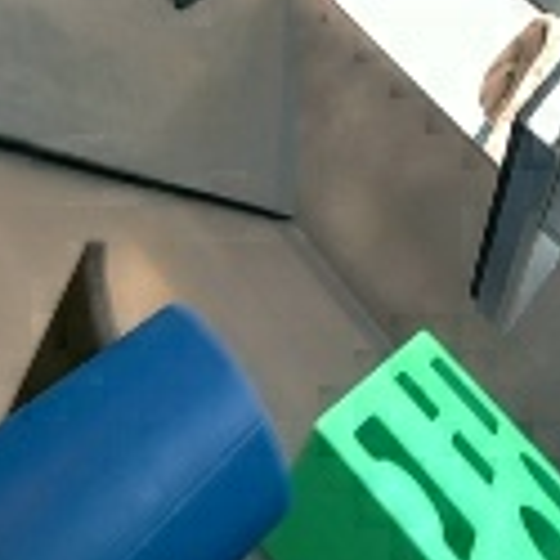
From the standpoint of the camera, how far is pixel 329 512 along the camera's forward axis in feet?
0.943

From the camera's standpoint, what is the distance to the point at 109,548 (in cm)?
14.2

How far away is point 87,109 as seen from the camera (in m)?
0.437

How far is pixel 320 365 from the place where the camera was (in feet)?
1.559

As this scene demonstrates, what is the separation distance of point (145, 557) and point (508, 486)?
11.33 inches

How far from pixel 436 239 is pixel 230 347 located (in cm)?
25.7

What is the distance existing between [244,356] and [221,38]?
0.815 feet

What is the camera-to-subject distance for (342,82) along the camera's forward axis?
25.78 inches

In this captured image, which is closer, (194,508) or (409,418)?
(194,508)

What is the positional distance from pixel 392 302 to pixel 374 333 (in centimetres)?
3.0

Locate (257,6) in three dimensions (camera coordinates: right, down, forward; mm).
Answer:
(-20, -187, 631)

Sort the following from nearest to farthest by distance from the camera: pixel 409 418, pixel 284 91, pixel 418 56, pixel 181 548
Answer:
1. pixel 181 548
2. pixel 409 418
3. pixel 284 91
4. pixel 418 56

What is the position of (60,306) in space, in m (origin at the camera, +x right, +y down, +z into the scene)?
(-0.065, 0.006, 0.211)

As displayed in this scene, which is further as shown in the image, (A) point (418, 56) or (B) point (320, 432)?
(A) point (418, 56)

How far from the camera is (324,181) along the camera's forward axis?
64.4cm

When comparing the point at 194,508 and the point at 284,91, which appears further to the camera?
the point at 284,91

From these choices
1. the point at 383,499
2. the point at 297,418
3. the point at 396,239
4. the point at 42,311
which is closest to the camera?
the point at 383,499

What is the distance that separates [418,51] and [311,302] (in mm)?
1386

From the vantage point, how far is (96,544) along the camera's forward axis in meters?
0.142

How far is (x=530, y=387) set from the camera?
21.73 inches

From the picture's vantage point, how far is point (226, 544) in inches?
6.18

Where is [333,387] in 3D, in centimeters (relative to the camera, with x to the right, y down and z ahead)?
(3.6, 5.3, 46.4)

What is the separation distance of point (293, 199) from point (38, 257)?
0.340 metres
